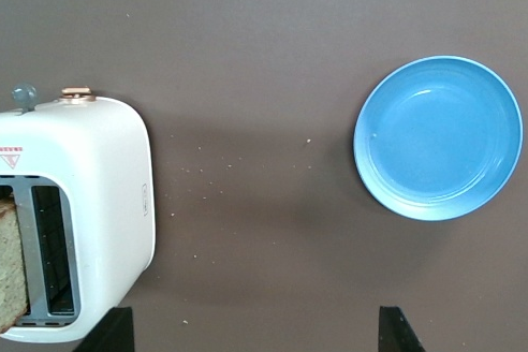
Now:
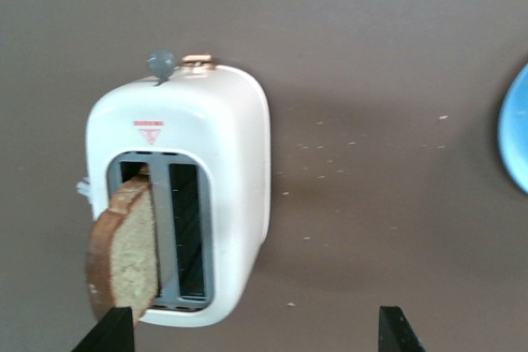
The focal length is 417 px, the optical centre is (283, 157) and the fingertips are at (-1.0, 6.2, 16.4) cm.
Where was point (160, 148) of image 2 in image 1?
[21, 172]
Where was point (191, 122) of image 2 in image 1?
[49, 147]
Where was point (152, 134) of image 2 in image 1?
[13, 159]
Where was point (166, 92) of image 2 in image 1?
[26, 121]
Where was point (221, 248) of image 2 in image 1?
[84, 263]
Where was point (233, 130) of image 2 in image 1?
[93, 153]
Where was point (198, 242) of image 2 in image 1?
[68, 259]
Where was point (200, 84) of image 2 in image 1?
[65, 113]
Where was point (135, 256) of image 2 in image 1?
out of view
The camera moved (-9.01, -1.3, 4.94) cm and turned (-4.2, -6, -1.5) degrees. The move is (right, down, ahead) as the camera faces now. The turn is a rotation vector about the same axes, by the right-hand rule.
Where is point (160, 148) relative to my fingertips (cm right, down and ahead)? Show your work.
Same point in image 1: (21, 172)
Lens distortion: small
Without the rotation = (21, 172) rotated by (4.2, 6, 1.5) degrees = (78, 135)
Shift in x = 78 - 160 = -82 px
Pixels from centre = 78 - 283 = -205 px
Depth = (focal length * move right - pixels from centre * move ahead) / shift = (417 * (-9.01) - (-205) * 4.94) / (-82) = (-3757.17 - (-1012.7)) / (-82) = -2744.47 / (-82) = 33.5 cm
Right of the camera = (x - centre x) * depth / focal length = (160 - 283) * 33.5 / 417 = -9.9 cm
Down from the camera = (y - centre y) * depth / focal length = (148 - 157) * 33.5 / 417 = -0.7 cm
Offset = (right, down, depth) - fingertips = (-9.9, -0.7, 33.5) - (-1.0, 6.2, 16.4) = (-8.9, -6.9, 17.1) cm
Between the fingers? no
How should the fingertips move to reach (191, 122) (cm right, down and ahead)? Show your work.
Same point in image 1: (49, 147)
Lens distortion: small
Without the rotation = (49, 147) rotated by (4.2, 6, 1.5) degrees = (103, 112)
Shift in x = 103 - 191 = -88 px
Pixels from centre = 103 - 283 = -180 px
Depth = (focal length * move right - pixels from centre * move ahead) / shift = (417 * (-9.01) - (-180) * 4.94) / (-88) = (-3757.17 - (-889.2)) / (-88) = -2867.97 / (-88) = 32.6 cm
Right of the camera = (x - centre x) * depth / focal length = (191 - 283) * 32.6 / 417 = -7.2 cm
Down from the camera = (y - centre y) * depth / focal length = (122 - 157) * 32.6 / 417 = -2.7 cm
Offset = (right, down, depth) - fingertips = (-7.2, -2.7, 32.6) - (-1.0, 6.2, 16.4) = (-6.2, -8.9, 16.2) cm
Between the fingers? no
